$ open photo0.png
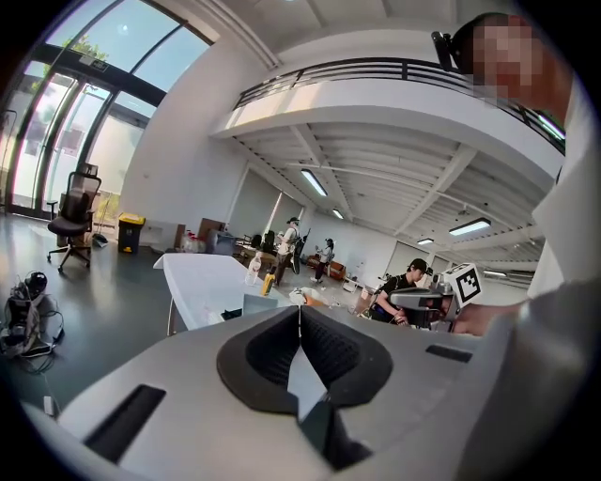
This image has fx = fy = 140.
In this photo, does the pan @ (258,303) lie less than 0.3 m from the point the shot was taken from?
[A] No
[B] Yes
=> A
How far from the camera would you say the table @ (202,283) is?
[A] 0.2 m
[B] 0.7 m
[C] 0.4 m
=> B
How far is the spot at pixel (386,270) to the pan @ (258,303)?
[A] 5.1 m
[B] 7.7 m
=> A
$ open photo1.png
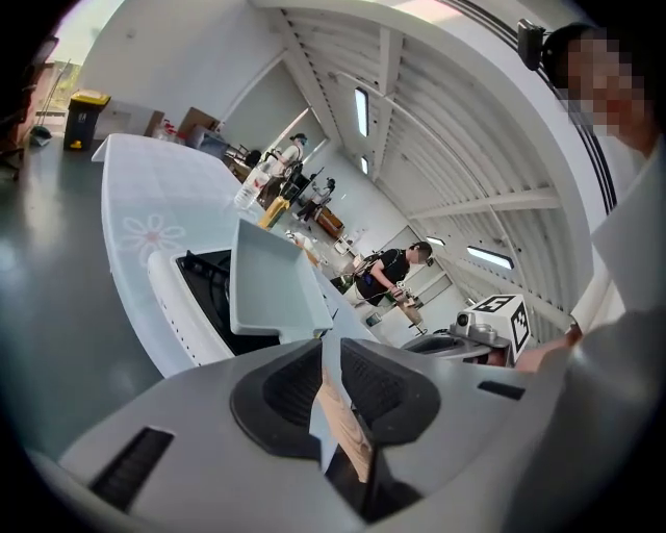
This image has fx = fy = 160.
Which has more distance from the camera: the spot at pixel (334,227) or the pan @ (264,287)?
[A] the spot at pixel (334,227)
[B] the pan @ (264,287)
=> A
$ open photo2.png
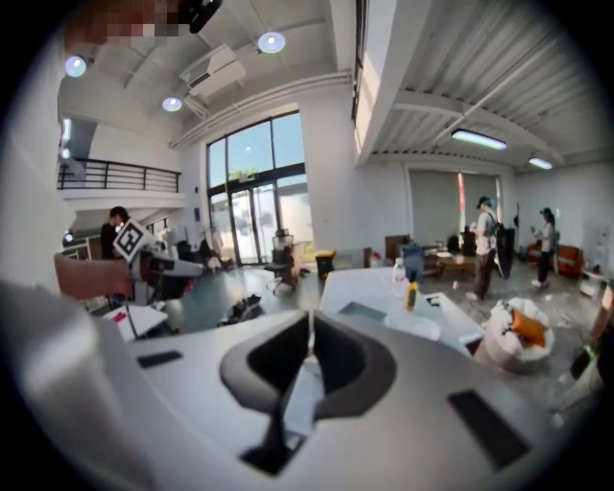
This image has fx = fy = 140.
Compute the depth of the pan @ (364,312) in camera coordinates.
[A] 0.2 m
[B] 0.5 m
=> B
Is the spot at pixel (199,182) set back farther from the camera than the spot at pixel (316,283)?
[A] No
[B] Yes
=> B
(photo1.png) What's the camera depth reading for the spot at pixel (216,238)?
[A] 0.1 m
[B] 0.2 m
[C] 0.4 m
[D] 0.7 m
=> C
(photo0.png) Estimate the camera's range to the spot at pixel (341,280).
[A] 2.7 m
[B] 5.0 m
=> B
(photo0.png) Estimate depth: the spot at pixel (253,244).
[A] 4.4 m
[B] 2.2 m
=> A
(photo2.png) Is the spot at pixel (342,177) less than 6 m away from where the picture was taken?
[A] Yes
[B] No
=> A
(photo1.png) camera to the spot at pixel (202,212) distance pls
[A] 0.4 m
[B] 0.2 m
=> A
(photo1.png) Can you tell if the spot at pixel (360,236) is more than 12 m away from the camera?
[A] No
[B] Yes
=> A
